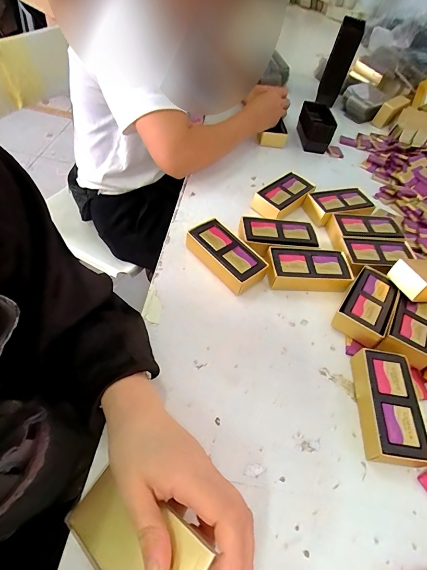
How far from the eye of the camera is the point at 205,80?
39.90 inches

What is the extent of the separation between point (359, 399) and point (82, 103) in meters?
0.737

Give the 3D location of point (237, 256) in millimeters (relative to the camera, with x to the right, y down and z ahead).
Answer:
(33, -39, 440)

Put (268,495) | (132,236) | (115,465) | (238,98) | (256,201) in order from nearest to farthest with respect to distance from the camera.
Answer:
1. (115,465)
2. (268,495)
3. (256,201)
4. (132,236)
5. (238,98)

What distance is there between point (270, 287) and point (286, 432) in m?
0.192

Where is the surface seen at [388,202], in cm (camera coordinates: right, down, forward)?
(35.2, -16.5, 64.1)

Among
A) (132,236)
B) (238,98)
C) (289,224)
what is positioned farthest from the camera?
(238,98)

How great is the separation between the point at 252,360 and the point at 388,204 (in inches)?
18.42

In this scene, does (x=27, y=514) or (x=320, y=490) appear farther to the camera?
(x=27, y=514)

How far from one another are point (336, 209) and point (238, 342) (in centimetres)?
30.2

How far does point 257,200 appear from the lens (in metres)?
0.543

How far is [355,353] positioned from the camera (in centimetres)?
40.3

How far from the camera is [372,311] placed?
0.415 metres

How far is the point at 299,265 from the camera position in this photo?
446mm

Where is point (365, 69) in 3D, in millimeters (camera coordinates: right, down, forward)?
(505, -713, 1060)

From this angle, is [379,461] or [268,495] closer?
[268,495]

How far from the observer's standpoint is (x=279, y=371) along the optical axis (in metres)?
0.377

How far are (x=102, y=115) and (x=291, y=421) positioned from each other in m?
0.658

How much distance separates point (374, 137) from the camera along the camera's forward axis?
83.6cm

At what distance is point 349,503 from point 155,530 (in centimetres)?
20.3

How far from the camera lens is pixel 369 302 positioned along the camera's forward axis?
425 millimetres

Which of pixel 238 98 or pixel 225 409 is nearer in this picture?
pixel 225 409

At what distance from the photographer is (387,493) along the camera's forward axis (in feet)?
1.027
